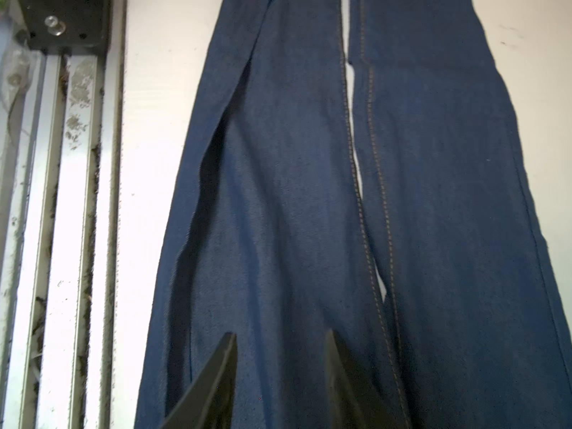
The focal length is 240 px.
Give me the depth of pixel (493, 147). Answer in inches. Reply in plain English.
Answer: Roughly 10.0 in.
Find the distance between pixel (319, 415) and the camera. Answer in inches. Reply in plain English.
Answer: It's roughly 7.0 in from the lens.
For this image, determine the depth of pixel (510, 67). Answer in inches. Reply in plain English.
Answer: I'd estimate 11.1 in.
Depth to pixel (505, 247), please. Answer in inches. Reply in plain English.
Answer: Pixel (505, 247) sits about 9.1 in away.
If you stretched a string from pixel (485, 113) straight to pixel (493, 147), how long would it be (inches)? Reply in plain English.
Answer: Close to 1.5 in.
Which of pixel (6, 389) or pixel (485, 113) is the shorter distance from the camera? Reply in plain English.
Answer: Pixel (6, 389) is closer.
From where this photo was taken, how far away is pixel (4, 151) (inches)? Reply in plain English.
Answer: Maybe 7.2 in.
